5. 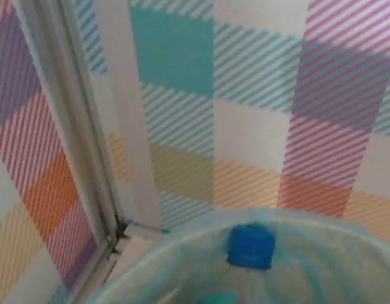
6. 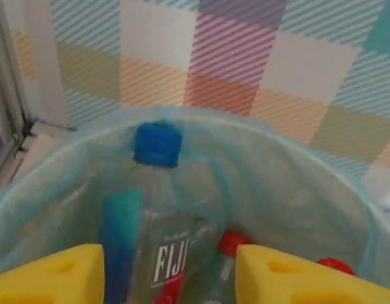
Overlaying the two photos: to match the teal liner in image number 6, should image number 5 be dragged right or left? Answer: left
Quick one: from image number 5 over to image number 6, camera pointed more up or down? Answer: down
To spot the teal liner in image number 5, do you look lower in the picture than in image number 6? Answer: yes
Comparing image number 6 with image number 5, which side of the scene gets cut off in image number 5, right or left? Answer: right
